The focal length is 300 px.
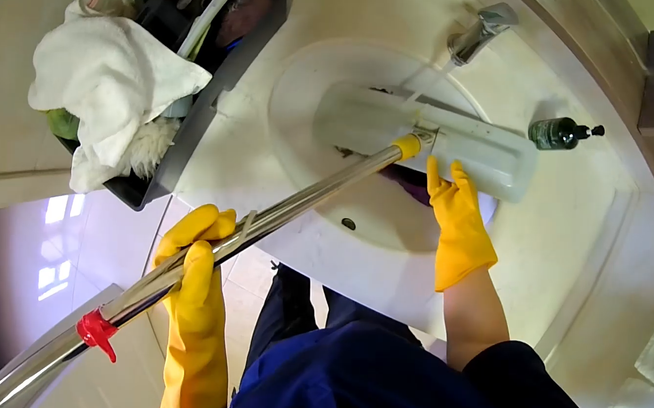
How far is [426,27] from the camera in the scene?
0.48m

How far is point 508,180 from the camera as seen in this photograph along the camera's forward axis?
47.1 cm

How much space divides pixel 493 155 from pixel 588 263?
0.42m

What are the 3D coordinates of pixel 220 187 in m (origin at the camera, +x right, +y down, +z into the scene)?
(-0.182, -0.027, 0.491)

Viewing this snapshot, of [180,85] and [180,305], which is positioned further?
[180,85]

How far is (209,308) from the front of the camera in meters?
0.25

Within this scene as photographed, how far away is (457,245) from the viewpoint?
0.43 metres

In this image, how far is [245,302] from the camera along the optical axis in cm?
125.7

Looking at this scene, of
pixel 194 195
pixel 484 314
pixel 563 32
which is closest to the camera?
pixel 563 32

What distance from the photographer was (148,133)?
0.36 meters

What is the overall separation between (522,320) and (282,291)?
62.5 cm

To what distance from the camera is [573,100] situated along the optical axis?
0.43 meters

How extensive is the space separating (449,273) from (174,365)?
387 mm

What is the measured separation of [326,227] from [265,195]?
115 millimetres

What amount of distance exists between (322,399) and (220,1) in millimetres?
492

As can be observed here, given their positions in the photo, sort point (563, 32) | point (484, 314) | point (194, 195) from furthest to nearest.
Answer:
point (194, 195), point (484, 314), point (563, 32)

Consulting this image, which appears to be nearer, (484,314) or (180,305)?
(180,305)

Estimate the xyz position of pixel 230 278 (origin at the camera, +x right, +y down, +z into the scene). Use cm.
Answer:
(-43.8, 32.8, 128.1)

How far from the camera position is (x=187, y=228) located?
0.24 meters

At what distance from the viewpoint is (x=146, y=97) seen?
326 millimetres

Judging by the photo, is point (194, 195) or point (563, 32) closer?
point (563, 32)

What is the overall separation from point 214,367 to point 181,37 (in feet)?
1.46

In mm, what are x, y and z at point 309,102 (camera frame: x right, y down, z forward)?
(-38, -201, 574)
